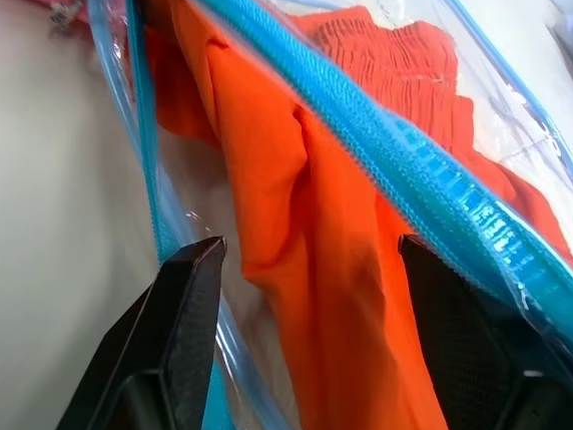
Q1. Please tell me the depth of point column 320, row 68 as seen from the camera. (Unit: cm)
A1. 7.6 centimetres.

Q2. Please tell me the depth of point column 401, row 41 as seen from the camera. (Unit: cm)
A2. 20.9 centimetres.

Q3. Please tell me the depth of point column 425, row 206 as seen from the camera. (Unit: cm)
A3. 7.2 centimetres.

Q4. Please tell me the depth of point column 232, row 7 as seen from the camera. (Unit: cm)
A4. 8.1 centimetres.

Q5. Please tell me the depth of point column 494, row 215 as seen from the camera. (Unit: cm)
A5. 7.1 centimetres.

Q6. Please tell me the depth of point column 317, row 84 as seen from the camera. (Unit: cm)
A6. 7.5 centimetres.

